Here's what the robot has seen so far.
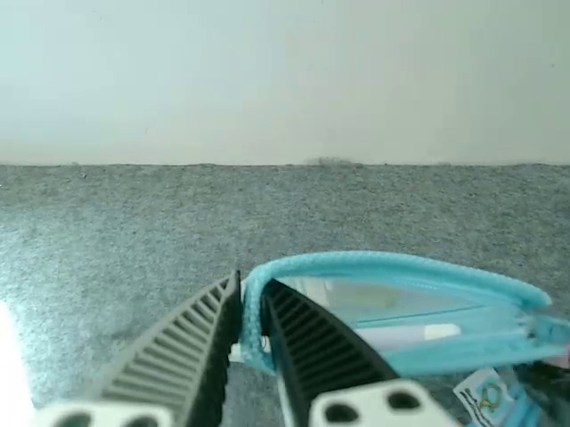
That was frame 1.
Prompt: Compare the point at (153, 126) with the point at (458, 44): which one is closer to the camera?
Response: the point at (458, 44)

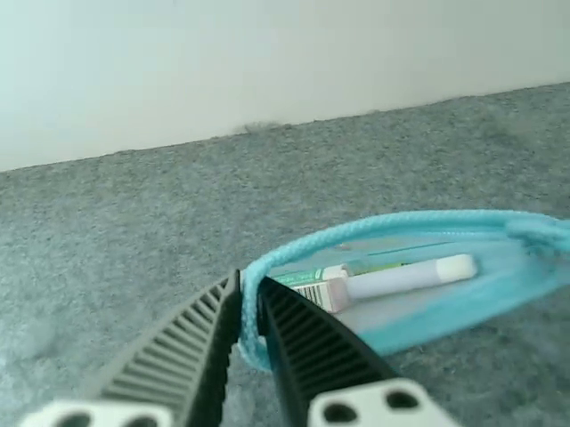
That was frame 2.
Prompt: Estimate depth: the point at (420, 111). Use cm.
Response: ~48.2 cm

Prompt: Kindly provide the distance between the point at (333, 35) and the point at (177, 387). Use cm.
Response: ~45.0 cm

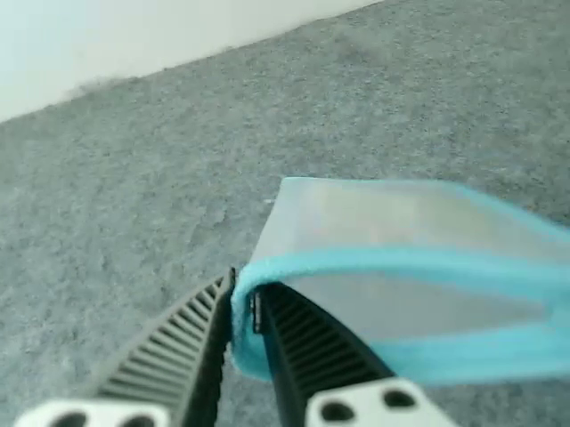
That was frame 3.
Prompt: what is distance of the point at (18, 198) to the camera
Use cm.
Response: ~32.7 cm

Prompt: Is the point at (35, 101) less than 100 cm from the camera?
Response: yes

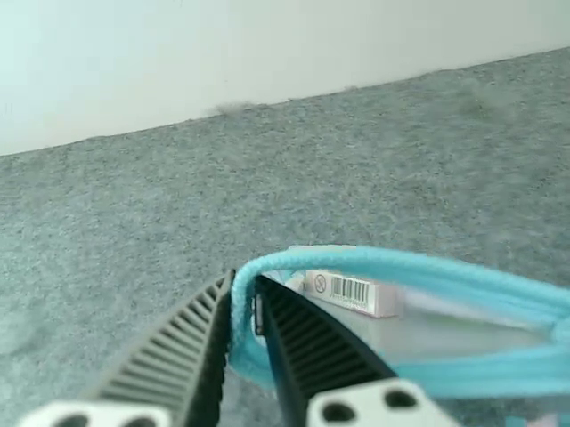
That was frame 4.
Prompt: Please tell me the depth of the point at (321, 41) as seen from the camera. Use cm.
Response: ~47.4 cm

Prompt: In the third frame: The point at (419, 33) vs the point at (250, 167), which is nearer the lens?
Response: the point at (250, 167)

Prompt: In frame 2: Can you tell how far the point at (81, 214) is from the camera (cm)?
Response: ~42.3 cm

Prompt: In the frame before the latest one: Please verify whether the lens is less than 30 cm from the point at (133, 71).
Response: no

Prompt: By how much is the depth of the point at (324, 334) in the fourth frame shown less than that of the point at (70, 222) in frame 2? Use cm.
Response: 32.1 cm

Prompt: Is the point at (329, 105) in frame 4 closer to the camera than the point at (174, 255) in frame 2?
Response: no

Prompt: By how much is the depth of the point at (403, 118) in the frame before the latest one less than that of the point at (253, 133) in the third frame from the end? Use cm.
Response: 14.4 cm

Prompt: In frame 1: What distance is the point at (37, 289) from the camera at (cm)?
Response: ~39.7 cm

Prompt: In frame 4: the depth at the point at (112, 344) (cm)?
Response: ~31.0 cm

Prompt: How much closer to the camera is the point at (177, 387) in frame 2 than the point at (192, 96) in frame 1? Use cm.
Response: 42.5 cm

